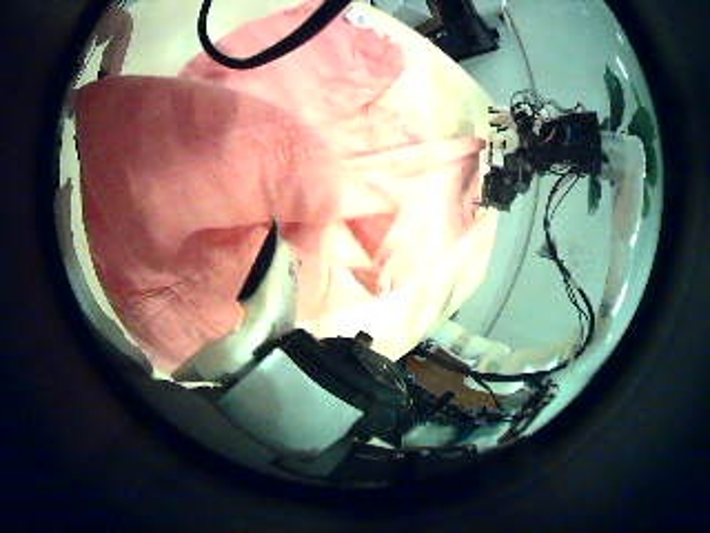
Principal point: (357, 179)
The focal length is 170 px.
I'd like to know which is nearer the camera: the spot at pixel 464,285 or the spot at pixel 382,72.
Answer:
The spot at pixel 382,72, it seems.
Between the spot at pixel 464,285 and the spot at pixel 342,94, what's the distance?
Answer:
Best guess: 65.5cm.
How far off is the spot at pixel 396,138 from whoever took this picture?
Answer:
21.1cm, roughly.
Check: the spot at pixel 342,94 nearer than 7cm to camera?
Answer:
nope
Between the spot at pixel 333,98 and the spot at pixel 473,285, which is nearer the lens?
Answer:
The spot at pixel 333,98 is the nearer one.
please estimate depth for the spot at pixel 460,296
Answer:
Somewhere near 44.9cm.
